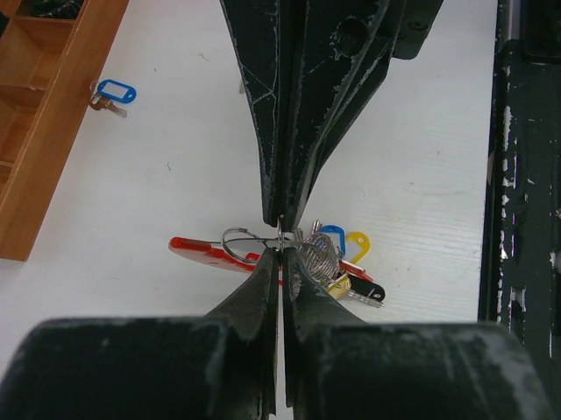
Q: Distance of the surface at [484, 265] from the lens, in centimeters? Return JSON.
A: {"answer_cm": 28.8}
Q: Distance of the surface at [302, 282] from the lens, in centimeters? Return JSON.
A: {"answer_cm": 10.2}
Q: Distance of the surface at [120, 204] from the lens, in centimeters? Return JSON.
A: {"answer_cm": 34.8}
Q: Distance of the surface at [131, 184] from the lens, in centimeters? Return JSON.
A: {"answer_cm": 35.3}
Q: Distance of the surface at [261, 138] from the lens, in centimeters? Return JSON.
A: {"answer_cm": 11.0}
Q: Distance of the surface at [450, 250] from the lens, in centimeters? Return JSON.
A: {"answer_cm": 29.4}
